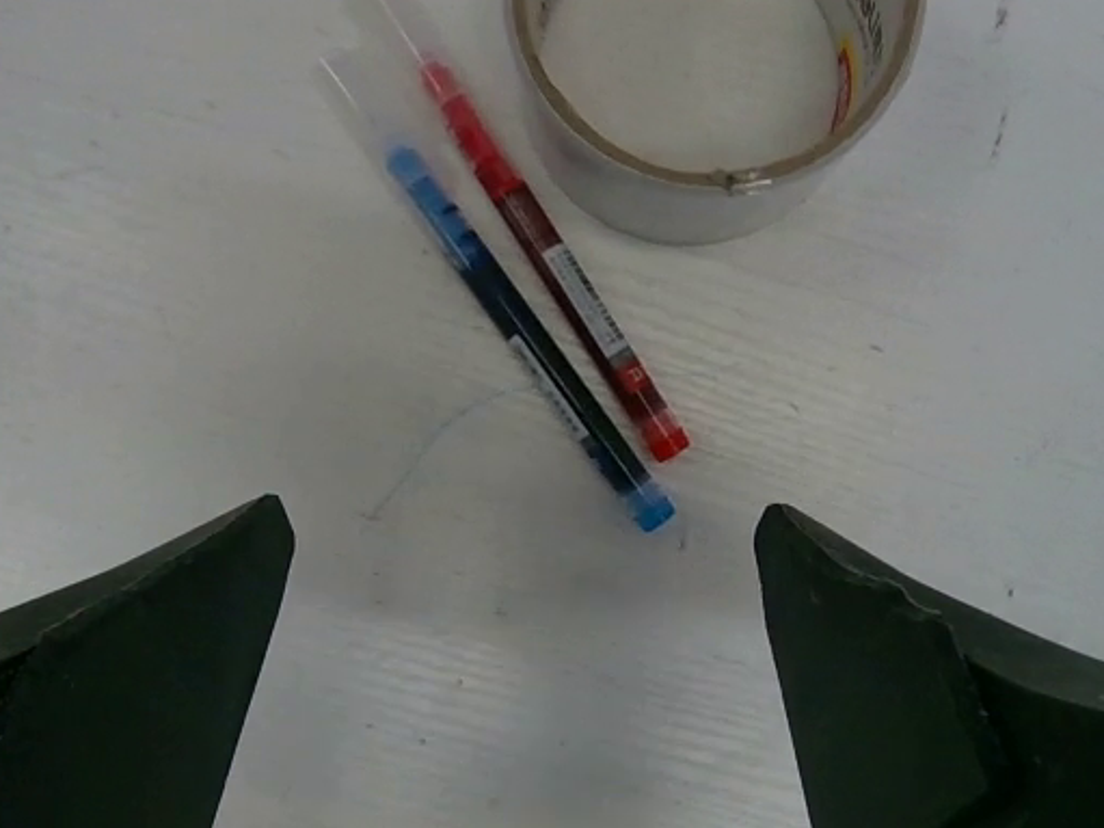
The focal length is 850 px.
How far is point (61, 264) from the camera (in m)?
0.216
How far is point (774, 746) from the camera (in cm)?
21.1
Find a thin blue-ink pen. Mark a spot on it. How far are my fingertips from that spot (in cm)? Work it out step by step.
Where the fingertips would meet: pixel (519, 524), depth: about 14.9 cm
Thin blue-ink pen: pixel (385, 130), depth: about 21.4 cm
Forward = object depth - fingertip depth = 21.4 - 14.9 = 6.5 cm
Right of the fingertips: about -3.7 cm
Down from the fingertips: about -9.3 cm
Distance = sqrt(forward^2 + right^2 + down^2) = sqrt(6.5^2 + (-3.7)^2 + (-9.3)^2) = 11.9 cm
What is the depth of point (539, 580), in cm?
21.3
